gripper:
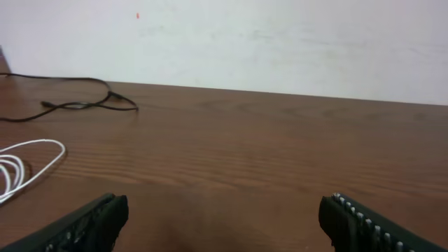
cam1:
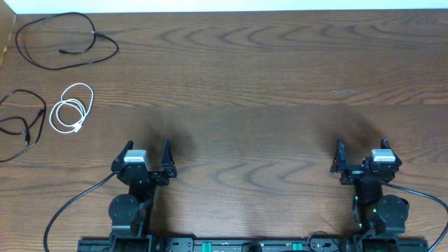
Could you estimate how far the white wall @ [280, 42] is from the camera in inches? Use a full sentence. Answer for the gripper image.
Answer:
The camera depth at the white wall @ [280, 42] is 22 in.
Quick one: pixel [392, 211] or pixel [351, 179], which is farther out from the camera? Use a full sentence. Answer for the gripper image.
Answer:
Out of pixel [351, 179] and pixel [392, 211], the one further from the camera is pixel [351, 179].
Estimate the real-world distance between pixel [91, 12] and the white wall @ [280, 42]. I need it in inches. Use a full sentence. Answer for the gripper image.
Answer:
As the crow flies, pixel [91, 12] to the white wall @ [280, 42] is 18 in.
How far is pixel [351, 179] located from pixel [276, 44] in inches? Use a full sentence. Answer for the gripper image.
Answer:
A straight line from pixel [351, 179] to pixel [276, 44] would be 14 in long.
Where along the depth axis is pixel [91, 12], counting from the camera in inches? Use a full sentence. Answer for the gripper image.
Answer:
The camera depth at pixel [91, 12] is 21 in.
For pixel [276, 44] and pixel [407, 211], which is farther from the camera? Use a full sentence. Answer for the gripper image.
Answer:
Measured from the camera, the farther of pixel [276, 44] and pixel [407, 211] is pixel [276, 44].
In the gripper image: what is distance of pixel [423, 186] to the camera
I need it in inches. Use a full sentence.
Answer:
Pixel [423, 186] has a depth from the camera of 14 in.
